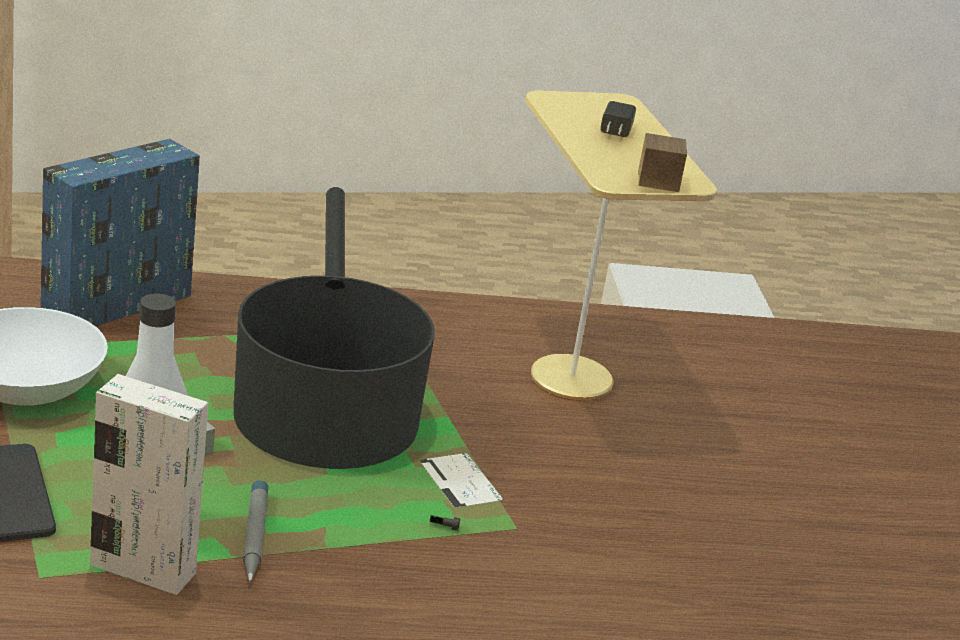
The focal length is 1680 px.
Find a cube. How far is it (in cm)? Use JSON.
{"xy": [662, 162], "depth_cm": 165.1}
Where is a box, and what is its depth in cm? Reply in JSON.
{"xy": [118, 230], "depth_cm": 182.7}
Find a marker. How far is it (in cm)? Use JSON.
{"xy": [255, 527], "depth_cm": 154.9}
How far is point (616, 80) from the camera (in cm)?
450.2
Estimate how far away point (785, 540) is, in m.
1.681
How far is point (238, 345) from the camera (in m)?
1.690
